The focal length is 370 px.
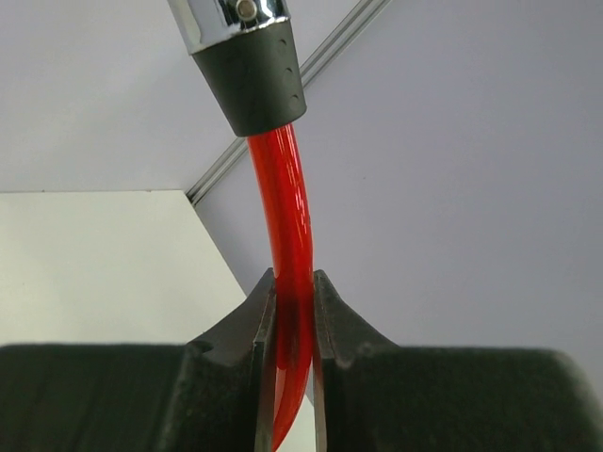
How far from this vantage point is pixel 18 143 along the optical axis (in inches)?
20.61

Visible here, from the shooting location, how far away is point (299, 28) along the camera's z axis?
2.179 ft

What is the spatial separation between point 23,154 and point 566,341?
0.918 meters

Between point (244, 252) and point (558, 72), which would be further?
point (244, 252)

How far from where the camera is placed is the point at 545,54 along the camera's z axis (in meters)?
0.583

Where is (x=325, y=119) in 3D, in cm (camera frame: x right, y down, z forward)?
(4.6, -23.7, 77.4)

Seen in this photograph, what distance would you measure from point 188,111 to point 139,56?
0.543 feet

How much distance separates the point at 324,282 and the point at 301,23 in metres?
0.658

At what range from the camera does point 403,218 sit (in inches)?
28.31

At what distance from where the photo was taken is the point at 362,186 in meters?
0.752

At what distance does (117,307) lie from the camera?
0.614m

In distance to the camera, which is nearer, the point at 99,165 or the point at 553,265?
the point at 553,265

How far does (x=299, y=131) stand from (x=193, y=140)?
8.90 inches

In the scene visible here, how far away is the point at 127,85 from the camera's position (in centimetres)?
54.2

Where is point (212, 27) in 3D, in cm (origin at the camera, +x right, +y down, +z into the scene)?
(-1.8, -3.9, 7.0)

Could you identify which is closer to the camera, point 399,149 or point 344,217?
point 399,149

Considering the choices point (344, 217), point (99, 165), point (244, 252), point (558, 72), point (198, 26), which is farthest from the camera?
point (244, 252)

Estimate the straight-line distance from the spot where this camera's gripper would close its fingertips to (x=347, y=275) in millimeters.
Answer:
651

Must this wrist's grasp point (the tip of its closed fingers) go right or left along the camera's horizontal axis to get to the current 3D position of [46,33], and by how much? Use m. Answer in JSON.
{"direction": "left", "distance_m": 0.292}

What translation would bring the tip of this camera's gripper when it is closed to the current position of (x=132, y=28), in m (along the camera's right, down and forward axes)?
(-0.218, -0.281, 0.319)

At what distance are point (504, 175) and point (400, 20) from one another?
0.347 m

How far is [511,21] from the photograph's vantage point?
23.63 inches

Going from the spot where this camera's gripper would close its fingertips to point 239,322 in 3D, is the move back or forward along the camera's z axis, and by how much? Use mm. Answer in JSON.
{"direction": "back", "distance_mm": 57}

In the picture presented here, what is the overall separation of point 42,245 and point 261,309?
2.077ft

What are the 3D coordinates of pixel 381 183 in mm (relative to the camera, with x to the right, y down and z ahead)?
(154, -97, 733)

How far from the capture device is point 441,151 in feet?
2.206

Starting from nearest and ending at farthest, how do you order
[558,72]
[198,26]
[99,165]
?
[198,26] < [558,72] < [99,165]
